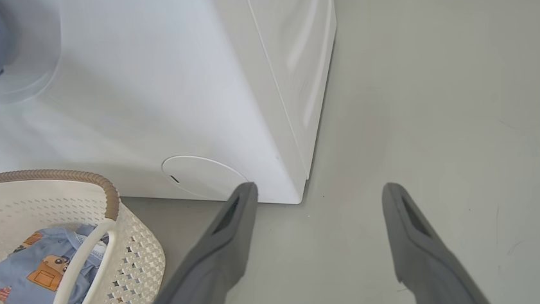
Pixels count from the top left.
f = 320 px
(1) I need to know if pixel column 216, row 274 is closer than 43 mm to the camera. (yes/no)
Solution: no
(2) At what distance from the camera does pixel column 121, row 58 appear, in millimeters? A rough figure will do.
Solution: 253
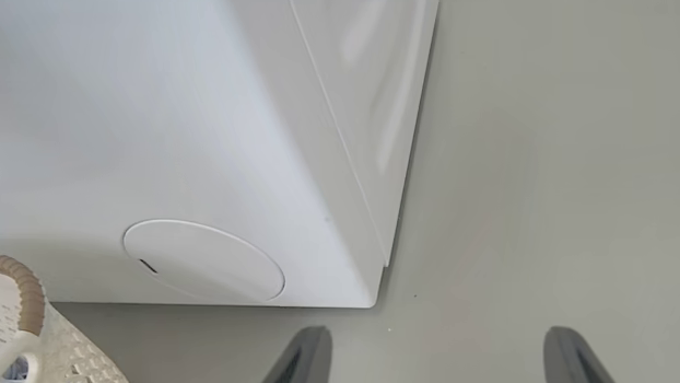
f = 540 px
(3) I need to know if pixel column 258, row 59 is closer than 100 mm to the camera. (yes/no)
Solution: no
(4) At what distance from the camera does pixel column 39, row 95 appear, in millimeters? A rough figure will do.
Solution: 278
